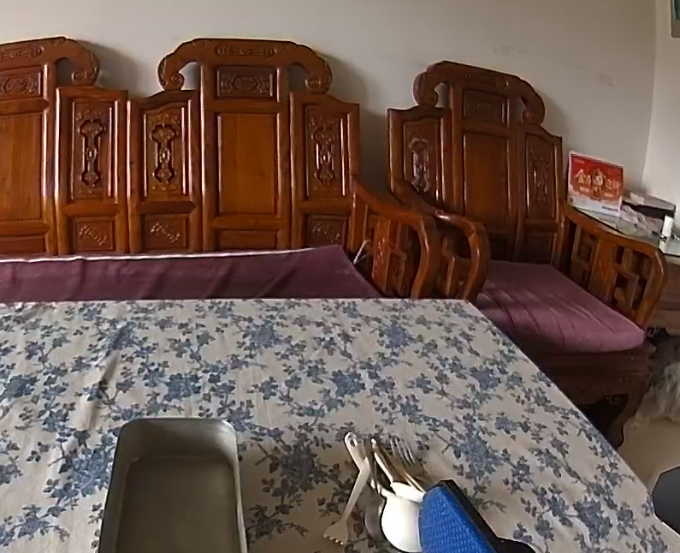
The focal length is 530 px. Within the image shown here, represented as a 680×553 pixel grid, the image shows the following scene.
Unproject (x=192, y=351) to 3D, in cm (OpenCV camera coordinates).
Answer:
(-21.8, 11.1, 75.5)

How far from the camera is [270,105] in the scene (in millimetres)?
1529

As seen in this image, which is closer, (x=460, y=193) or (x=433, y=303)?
(x=433, y=303)

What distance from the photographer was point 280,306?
0.942 m

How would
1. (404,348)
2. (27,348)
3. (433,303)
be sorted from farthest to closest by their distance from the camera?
(433,303) → (404,348) → (27,348)

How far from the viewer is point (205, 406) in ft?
2.082

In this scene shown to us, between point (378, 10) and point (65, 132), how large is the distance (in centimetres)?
105.8

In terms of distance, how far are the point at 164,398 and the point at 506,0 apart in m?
1.771

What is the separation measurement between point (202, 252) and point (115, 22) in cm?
77.6

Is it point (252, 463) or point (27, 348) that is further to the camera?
point (27, 348)

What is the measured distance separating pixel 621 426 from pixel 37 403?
5.189 feet

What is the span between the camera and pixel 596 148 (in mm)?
1908

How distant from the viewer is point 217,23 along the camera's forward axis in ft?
4.798

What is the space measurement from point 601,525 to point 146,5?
1654 millimetres

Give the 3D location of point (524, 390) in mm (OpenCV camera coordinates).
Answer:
(295, 166, 775)

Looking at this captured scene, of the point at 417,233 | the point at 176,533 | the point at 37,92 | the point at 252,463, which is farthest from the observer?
the point at 37,92

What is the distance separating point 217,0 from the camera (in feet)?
4.722

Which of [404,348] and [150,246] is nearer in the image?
[404,348]

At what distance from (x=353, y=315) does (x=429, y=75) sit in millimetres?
1056

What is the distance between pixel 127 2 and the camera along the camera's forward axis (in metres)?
1.364

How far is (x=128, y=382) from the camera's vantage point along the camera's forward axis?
0.654m

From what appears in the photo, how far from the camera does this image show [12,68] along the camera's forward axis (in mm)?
1284

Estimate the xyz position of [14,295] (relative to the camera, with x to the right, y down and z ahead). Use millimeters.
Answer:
(-785, 32, 1104)
